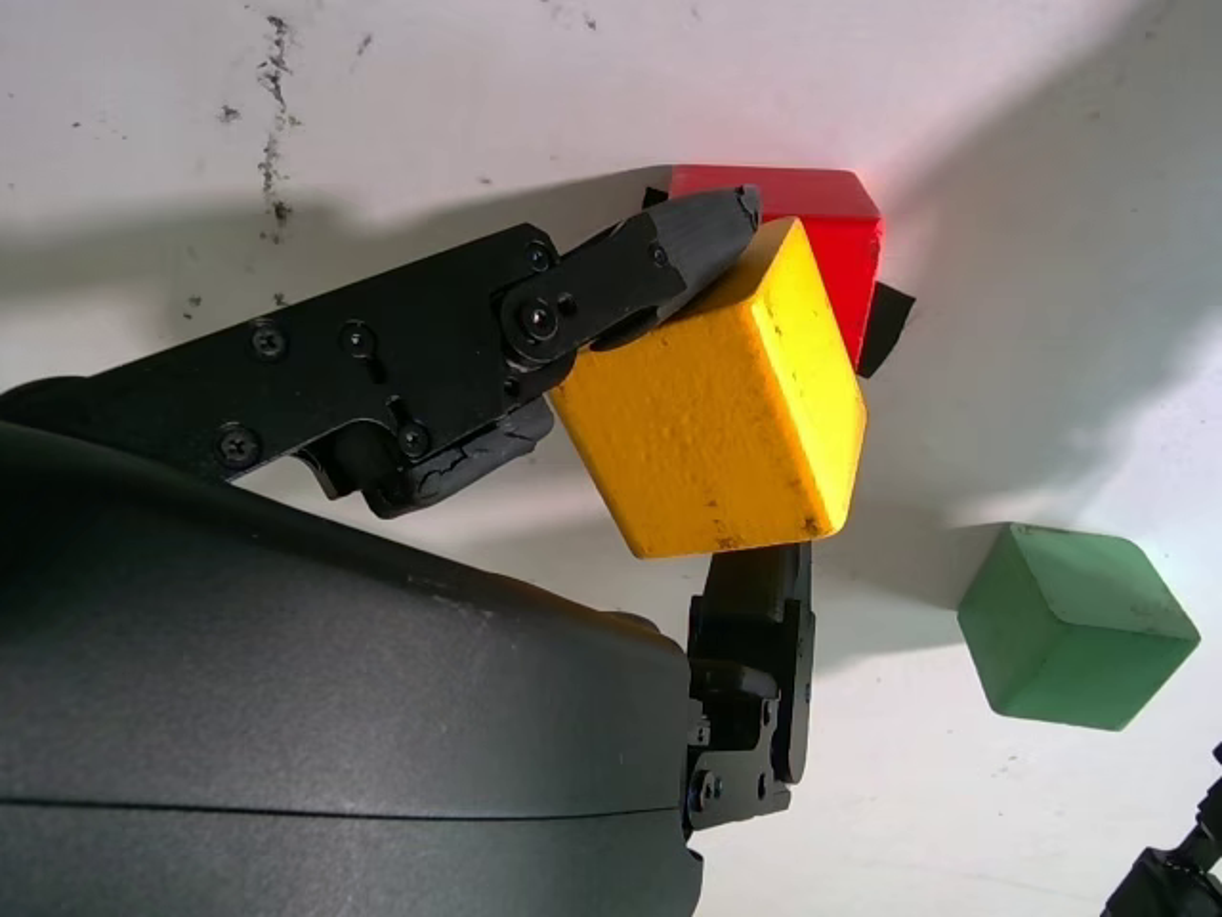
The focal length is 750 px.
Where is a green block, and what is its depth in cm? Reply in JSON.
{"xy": [1075, 629], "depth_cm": 23.0}
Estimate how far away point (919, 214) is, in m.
0.211
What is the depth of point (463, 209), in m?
0.222
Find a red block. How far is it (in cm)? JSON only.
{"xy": [842, 220], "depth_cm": 17.2}
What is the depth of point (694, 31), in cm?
19.0
